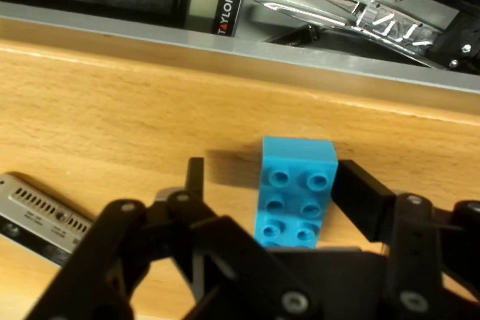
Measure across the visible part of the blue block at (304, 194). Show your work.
Physical size ≈ 3.3 cm
Endpoints: (258, 190), (330, 197)
Size in pixels = √((330 - 258)² + (197 - 190)²) = 72 px
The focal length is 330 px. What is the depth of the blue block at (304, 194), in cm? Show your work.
Distance from the camera = focal length × physical size / size in pixels = 330 × 3.3 / 72 = 15.1 cm
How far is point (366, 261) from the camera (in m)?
0.09
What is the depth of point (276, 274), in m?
0.07
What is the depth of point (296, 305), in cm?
6.8
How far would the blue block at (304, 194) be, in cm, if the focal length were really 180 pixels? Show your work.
Distance from the camera = focal length × physical size / size in pixels = 180 × 3.3 / 72 = 8.2 cm
